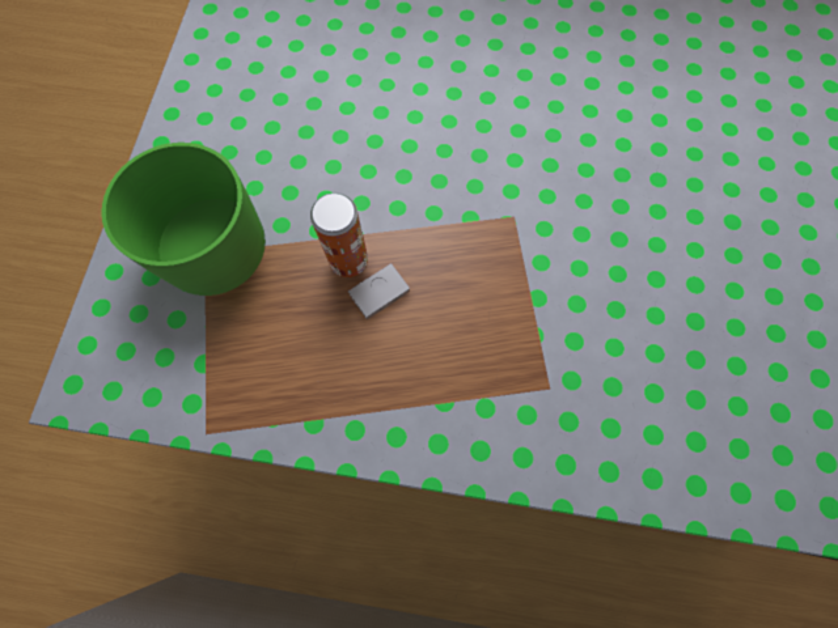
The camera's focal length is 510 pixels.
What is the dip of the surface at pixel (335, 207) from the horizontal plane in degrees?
0

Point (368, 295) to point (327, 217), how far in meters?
0.135

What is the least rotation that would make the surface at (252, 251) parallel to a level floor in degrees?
86

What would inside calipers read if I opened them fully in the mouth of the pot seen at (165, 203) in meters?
0.150

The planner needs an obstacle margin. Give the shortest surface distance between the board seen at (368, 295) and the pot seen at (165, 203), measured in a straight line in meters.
0.129

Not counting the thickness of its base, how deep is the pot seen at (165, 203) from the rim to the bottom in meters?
0.113

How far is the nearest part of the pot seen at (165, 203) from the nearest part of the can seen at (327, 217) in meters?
0.084

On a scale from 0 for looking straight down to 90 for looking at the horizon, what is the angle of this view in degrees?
18

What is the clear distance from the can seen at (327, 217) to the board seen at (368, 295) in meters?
0.015

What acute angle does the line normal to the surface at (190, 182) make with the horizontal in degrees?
4

